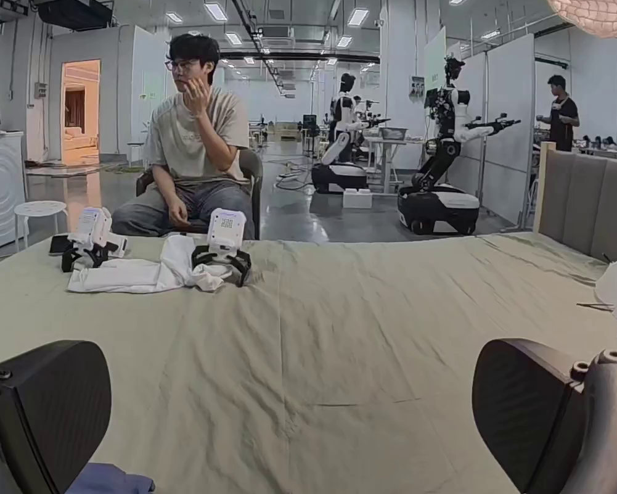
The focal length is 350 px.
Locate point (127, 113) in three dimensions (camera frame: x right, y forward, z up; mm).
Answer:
(-3658, 6033, 2554)

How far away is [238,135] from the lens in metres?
1.452

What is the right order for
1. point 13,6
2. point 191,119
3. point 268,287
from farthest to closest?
1. point 13,6
2. point 191,119
3. point 268,287

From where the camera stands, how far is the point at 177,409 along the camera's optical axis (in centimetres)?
47.3

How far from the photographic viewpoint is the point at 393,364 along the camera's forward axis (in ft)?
1.990

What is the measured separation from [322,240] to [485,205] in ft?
6.508

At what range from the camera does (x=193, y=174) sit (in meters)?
1.509

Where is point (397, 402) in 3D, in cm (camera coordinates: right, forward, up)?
(13.9, 51.4, -24.8)

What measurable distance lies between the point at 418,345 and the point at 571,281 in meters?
0.591

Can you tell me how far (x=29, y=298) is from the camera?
2.216 ft

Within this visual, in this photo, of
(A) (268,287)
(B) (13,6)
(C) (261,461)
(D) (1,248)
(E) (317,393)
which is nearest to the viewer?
(C) (261,461)

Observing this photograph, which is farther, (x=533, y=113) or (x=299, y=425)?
(x=533, y=113)

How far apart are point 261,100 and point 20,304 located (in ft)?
22.467

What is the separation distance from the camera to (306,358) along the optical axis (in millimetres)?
622

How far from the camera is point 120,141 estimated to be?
618.0 cm

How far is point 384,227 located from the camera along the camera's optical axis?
3040 mm

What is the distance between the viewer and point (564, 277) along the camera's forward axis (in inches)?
34.49

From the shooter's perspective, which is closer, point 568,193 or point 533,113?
point 568,193

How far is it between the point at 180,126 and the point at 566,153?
5.361 feet

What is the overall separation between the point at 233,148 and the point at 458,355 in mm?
1207

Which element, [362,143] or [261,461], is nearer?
[261,461]

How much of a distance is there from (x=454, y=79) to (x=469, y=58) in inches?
48.47

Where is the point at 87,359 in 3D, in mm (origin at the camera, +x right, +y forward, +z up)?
(-68, 93, -39)
